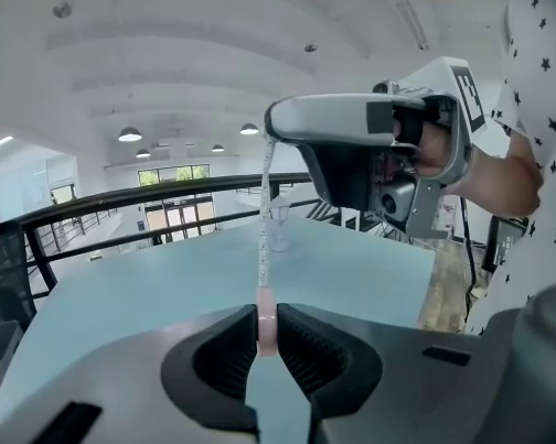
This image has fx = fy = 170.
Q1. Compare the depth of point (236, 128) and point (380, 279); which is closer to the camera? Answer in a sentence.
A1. Between point (236, 128) and point (380, 279), the one more in the foreground is point (380, 279).

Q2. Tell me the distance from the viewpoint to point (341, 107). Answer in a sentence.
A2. Relative to the camera, point (341, 107) sits at a depth of 8.3 centimeters.

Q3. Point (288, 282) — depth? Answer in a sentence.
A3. Looking through the camera, point (288, 282) is about 41.5 centimeters away.

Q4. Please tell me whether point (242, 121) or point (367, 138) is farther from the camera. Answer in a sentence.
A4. Of point (242, 121) and point (367, 138), the one with the larger depth is point (242, 121).

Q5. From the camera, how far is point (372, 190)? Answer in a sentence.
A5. The camera is separated from point (372, 190) by 14.3 centimeters.

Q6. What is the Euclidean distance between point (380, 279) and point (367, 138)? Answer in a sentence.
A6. The distance of point (380, 279) from point (367, 138) is about 43.8 centimeters.

